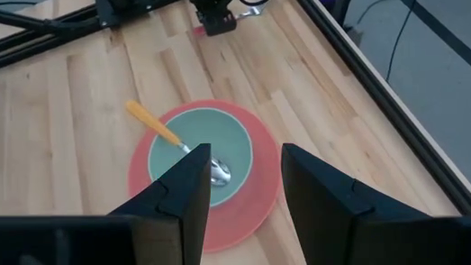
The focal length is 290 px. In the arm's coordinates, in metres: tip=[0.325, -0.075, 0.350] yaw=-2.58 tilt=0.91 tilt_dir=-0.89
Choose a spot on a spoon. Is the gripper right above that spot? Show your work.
Spoon: pixel (220, 169)
Going straight down, the gripper lands at: (268, 247)
Error right in the picture ≈ -0.065 m
Error up in the picture ≈ 0.107 m
Picture right, in the arm's axes = (cos(yaw), sin(yaw)) = (cos(-2.58), sin(-2.58)) = (-0.846, -0.533)
Picture up, in the arm's axes = (-sin(yaw), cos(yaw)) = (0.533, -0.846)
Move = error right × picture right + error up × picture up = -0.065 × (-0.846, -0.533) + 0.107 × (0.533, -0.846) = (0.112, -0.056) m
Target = tip + move = (0.325, -0.075) + (0.112, -0.056) = (0.437, -0.131) m
Length of the move = √(0.112² + (-0.056)²) = 0.125 m
Lined up (within 0.02 m)? 0.125 ≥ 0.02, so no
